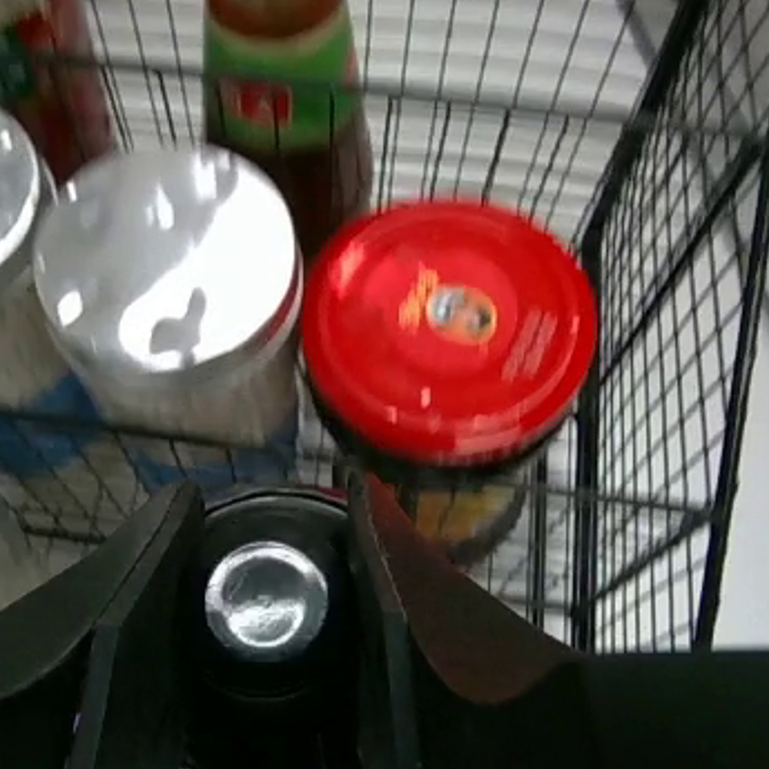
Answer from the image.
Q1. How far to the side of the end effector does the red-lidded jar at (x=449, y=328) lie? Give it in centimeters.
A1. Right 3.5 centimetres.

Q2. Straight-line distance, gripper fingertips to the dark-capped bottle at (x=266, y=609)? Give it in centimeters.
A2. Approx. 3.4 centimetres.

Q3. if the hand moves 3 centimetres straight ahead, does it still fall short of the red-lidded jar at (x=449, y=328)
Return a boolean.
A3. True

